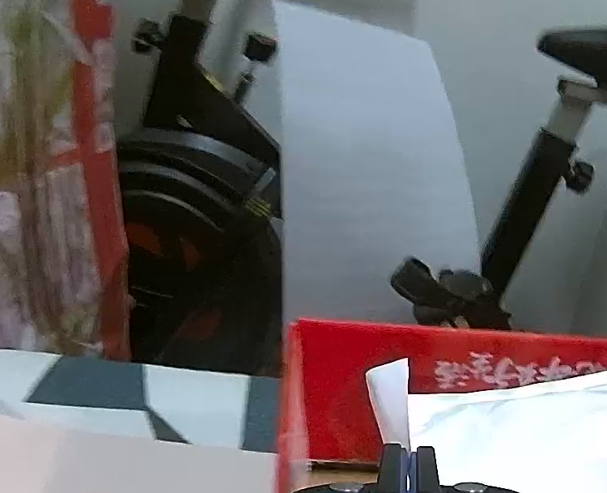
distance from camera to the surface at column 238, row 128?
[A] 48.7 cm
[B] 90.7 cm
B
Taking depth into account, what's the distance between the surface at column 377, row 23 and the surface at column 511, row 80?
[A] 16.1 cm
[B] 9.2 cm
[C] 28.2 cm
C
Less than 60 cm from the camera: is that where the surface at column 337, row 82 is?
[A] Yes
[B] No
B
